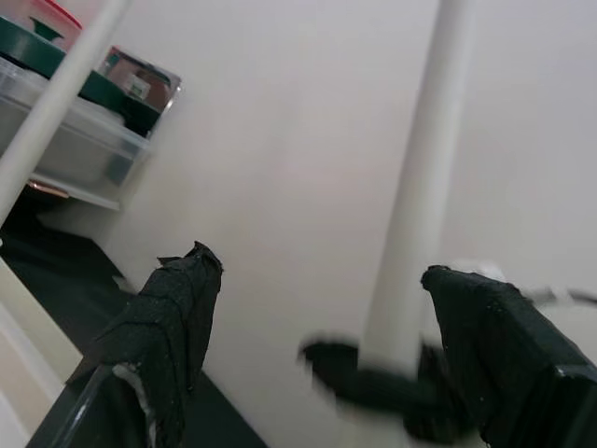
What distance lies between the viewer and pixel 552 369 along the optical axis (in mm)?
60

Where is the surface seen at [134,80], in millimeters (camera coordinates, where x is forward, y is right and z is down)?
(827, -367, -307)

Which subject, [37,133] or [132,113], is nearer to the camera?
[37,133]

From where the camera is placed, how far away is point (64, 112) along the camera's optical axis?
475 mm

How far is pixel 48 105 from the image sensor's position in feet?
1.50

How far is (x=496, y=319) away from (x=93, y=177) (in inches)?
32.67

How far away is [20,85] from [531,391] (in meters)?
0.70

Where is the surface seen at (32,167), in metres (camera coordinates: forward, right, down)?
(0.457, -0.327, -0.066)

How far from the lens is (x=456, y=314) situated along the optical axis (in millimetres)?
89

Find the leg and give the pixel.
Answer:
(420, 215)

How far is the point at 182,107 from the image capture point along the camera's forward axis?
0.79 metres

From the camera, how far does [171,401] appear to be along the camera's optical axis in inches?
2.65

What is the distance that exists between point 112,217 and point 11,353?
1.456ft

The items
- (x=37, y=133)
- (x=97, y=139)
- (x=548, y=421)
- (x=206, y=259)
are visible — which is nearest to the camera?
(x=548, y=421)

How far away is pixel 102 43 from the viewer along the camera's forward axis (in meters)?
0.50

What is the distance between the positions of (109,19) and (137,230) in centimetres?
38.1

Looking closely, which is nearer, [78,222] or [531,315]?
[531,315]

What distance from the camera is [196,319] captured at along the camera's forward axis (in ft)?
0.26
